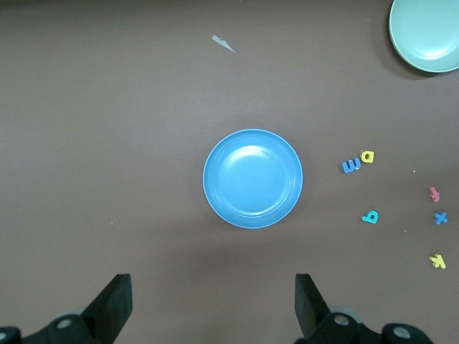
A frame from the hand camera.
Q1. How far does the arm still need to advance before the fingertips are even with the blue plate at column 252, row 175? Give it in inches. Just the number.
A1. 16

Q2. Find how much the blue plate at column 252, row 175 is above or below the end effector axis, per the wrist camera. Give it in inches.
A2. 1 up

Q3. teleop check: sideways distance from claw to the blue plate at column 252, row 175? Give it in inches.
A3. 2 right

